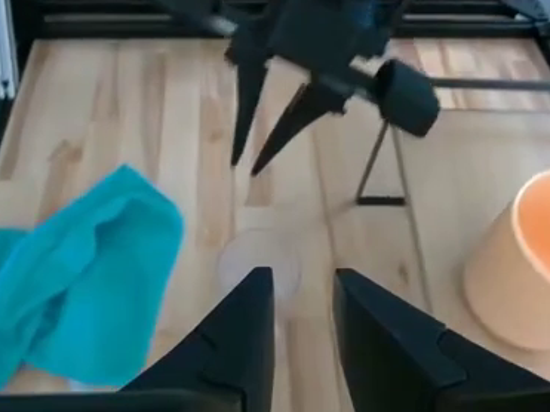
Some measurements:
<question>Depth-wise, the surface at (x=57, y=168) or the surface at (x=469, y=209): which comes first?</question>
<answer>the surface at (x=469, y=209)</answer>
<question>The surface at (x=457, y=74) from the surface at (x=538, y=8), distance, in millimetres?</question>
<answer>~200 millimeters</answer>
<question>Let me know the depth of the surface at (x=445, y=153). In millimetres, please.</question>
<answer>~400 millimeters</answer>
